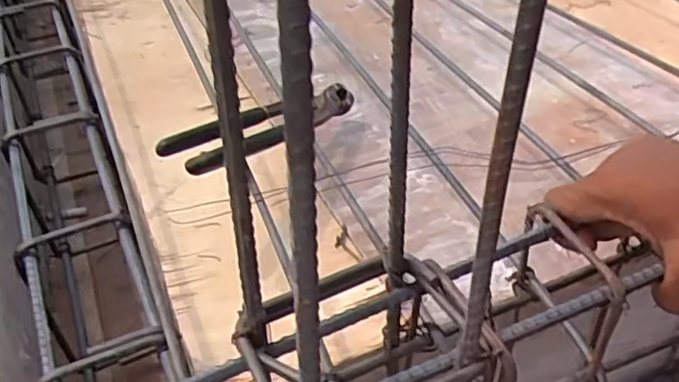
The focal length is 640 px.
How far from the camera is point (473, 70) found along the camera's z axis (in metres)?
0.704

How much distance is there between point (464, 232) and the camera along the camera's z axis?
48.4cm

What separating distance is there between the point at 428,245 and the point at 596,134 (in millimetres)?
231

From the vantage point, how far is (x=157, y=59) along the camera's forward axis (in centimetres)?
71.4

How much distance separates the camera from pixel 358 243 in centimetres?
48.3

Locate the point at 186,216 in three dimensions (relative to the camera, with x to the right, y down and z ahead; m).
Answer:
(-0.119, 0.020, 0.505)

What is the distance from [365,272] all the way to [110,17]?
592 millimetres

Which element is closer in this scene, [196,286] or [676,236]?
[676,236]

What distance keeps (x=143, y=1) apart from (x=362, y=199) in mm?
474

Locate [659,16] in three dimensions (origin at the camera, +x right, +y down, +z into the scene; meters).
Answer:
(0.399, -0.218, 0.789)

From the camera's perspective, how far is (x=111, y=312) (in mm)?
609

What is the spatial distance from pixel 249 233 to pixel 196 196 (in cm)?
26.0

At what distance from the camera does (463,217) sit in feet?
1.633

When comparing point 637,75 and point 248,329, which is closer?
point 248,329

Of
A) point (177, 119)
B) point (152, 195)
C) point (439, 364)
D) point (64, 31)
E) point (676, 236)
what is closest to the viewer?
point (439, 364)

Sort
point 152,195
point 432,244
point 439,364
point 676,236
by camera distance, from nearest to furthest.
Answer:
point 439,364 → point 676,236 → point 432,244 → point 152,195

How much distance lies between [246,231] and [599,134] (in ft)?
1.427

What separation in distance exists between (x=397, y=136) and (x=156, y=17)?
589mm

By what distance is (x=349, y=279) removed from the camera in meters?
0.334

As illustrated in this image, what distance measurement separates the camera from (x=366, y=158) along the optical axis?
1.840 feet

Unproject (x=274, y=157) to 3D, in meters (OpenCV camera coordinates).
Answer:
(-0.054, -0.028, 0.533)

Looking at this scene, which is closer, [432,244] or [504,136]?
[504,136]

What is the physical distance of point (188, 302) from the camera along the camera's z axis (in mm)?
438
